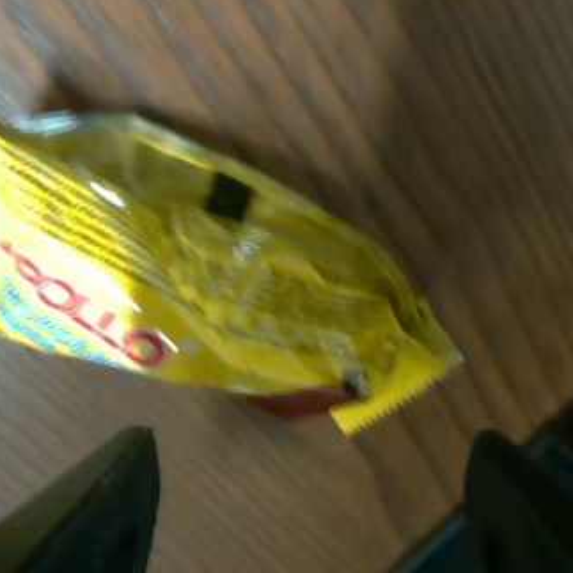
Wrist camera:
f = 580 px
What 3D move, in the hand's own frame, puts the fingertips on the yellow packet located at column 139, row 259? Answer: The yellow packet located at column 139, row 259 is 29 millimeters left, 27 millimeters up and 20 millimeters forward.
